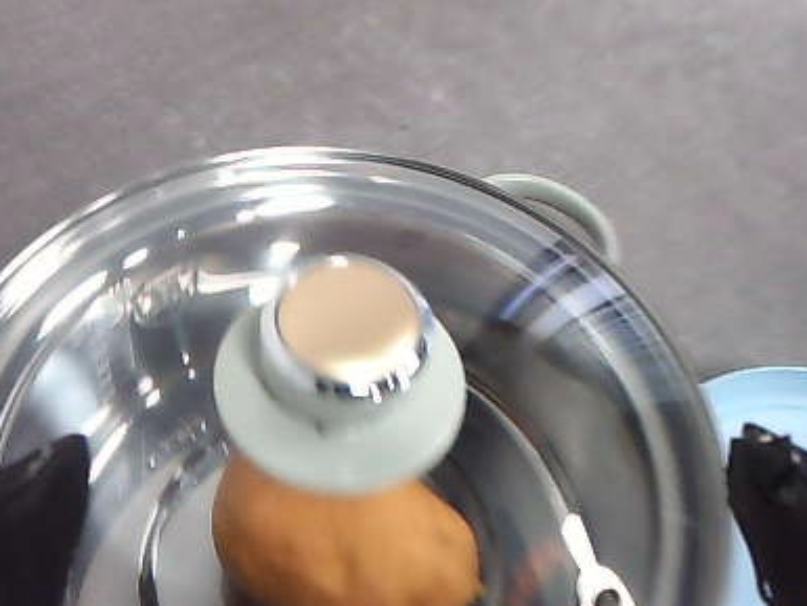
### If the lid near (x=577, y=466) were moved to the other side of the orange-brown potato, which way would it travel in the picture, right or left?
left

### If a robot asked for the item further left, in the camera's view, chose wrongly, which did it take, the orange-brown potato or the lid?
the lid

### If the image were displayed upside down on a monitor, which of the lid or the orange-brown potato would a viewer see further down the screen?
the lid

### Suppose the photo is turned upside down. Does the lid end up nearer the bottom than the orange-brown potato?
yes

